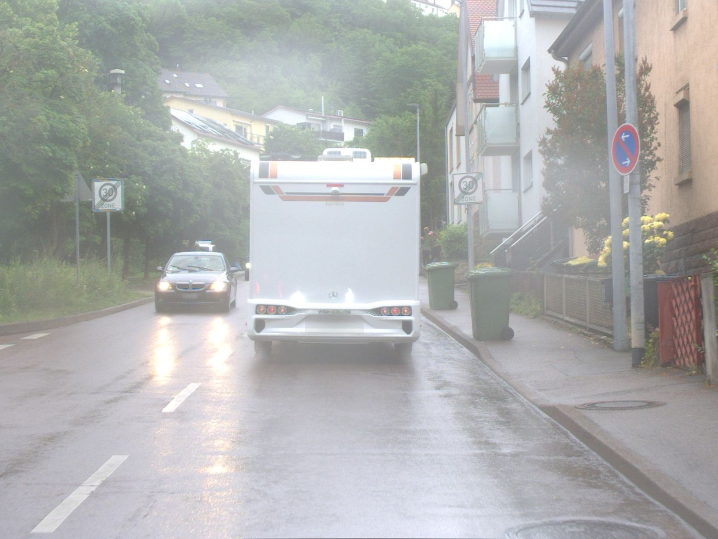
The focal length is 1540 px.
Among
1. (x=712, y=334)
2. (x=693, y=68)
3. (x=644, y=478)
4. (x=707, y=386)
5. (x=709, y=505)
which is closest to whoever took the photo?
(x=709, y=505)

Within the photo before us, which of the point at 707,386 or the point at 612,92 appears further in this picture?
the point at 612,92

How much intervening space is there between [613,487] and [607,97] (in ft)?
51.7

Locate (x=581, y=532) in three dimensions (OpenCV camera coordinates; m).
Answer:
(1.19, 1.39, 8.19)

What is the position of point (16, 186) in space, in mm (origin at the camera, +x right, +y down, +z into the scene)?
(-6772, -1632, 30435)

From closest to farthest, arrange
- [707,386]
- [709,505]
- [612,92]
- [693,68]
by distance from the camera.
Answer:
[709,505] < [707,386] < [612,92] < [693,68]

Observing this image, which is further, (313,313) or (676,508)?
(313,313)

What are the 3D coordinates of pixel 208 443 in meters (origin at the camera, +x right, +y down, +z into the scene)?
(-1.17, 1.34, 11.99)

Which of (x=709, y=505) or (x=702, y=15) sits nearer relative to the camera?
(x=709, y=505)

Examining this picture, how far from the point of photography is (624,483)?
10203mm

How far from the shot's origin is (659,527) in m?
8.28

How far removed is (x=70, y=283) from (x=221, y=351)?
12572 mm

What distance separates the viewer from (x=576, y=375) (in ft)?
59.0

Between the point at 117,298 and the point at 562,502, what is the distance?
93.3ft

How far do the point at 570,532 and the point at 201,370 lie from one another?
1105 cm

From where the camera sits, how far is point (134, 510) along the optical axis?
28.9 ft

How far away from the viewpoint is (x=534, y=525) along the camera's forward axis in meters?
8.40

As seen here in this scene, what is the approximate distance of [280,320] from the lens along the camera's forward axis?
19292 millimetres

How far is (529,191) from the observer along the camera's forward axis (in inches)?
1923

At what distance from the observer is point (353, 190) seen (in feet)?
63.4

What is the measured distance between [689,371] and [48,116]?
1610cm

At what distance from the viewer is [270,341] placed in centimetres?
1932

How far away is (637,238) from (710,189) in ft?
16.7
